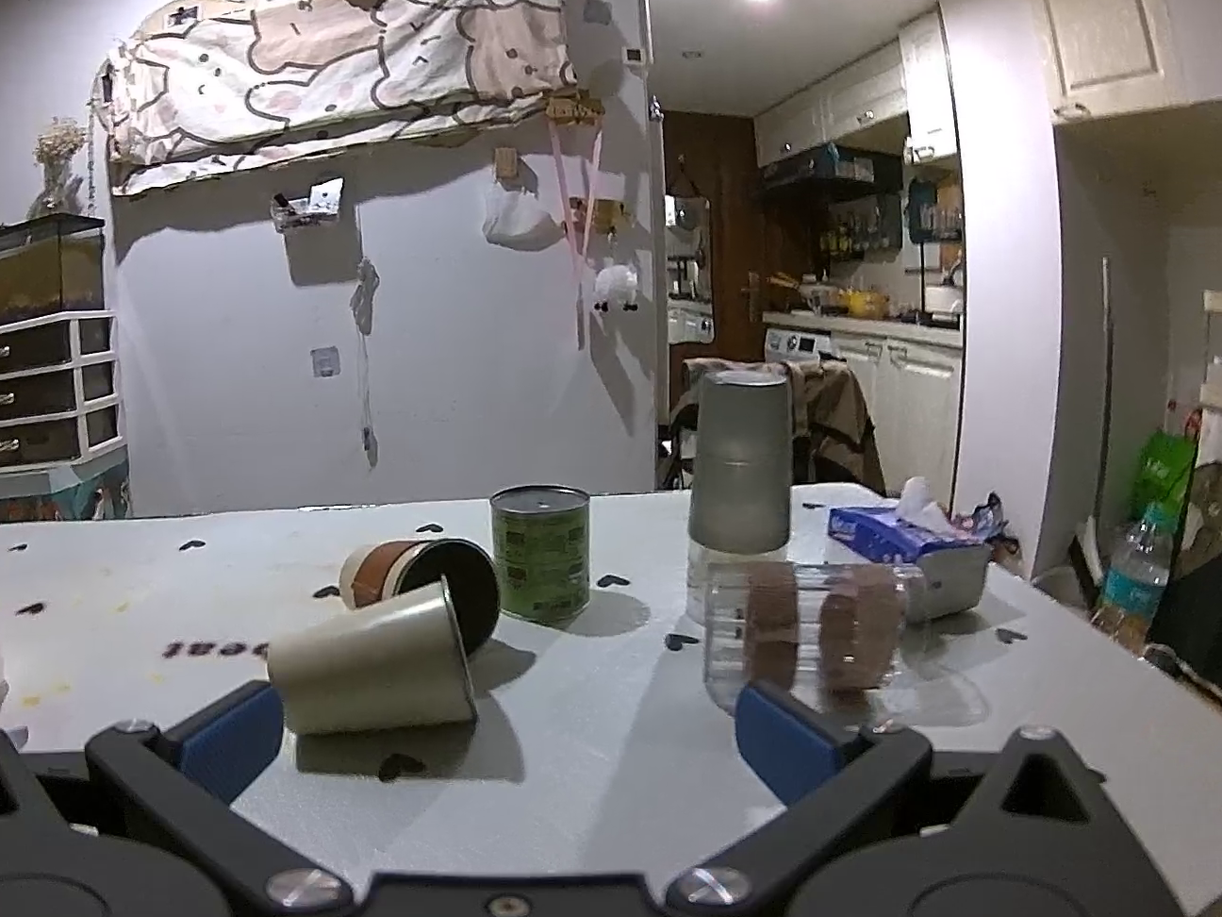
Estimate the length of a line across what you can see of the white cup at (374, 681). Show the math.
Real size ≈ 6.4 cm
Edge pixels: (351, 611), (390, 727)
Size in pixels = √((390 − 351)² + (727 − 611)²) = 122 px
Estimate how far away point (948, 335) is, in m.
1.789
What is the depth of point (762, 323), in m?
3.231
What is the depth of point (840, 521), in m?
0.514
